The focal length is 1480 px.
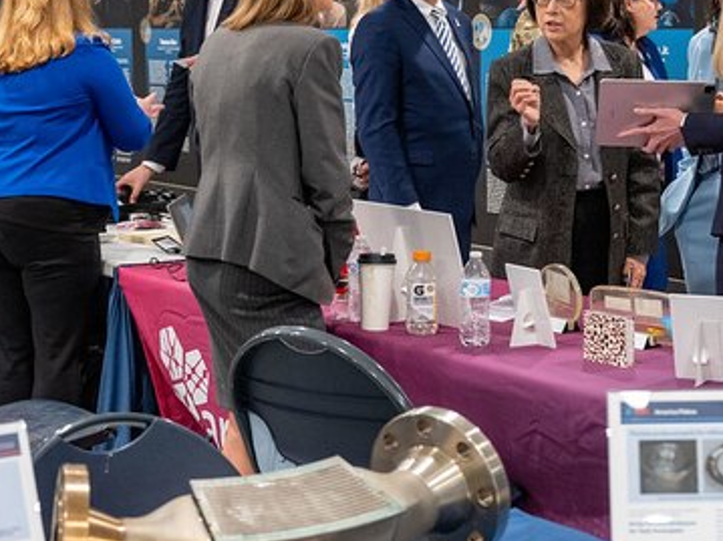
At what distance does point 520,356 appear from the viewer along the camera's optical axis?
2643 millimetres

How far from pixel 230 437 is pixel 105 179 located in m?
0.90

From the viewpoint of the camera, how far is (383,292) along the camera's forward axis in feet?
9.69

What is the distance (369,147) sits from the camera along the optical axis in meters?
3.99

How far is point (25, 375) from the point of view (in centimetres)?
384

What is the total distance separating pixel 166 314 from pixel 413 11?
1.10 m

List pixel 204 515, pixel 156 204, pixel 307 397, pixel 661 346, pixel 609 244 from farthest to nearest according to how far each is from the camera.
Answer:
1. pixel 156 204
2. pixel 609 244
3. pixel 661 346
4. pixel 307 397
5. pixel 204 515

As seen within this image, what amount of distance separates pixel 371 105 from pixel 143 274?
0.79 meters

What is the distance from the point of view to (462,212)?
409 cm

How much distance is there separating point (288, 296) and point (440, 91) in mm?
1220

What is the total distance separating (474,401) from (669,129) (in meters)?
0.95

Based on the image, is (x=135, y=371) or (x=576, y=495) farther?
(x=135, y=371)

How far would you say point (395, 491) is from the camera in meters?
1.26

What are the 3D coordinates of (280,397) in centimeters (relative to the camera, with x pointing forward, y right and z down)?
(233, -13, 20)

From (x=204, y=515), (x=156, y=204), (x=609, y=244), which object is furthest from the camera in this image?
(x=156, y=204)

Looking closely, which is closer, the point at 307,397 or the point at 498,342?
the point at 307,397

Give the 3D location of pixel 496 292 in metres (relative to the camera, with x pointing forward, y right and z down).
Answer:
(3.32, 0.30, 0.05)

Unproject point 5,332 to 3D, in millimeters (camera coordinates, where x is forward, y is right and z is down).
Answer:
(3821, -923, 162)

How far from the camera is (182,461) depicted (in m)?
1.85

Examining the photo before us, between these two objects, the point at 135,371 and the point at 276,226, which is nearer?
the point at 276,226

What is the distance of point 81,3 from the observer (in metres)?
3.65

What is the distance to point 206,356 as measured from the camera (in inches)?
136

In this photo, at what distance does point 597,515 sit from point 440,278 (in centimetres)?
72
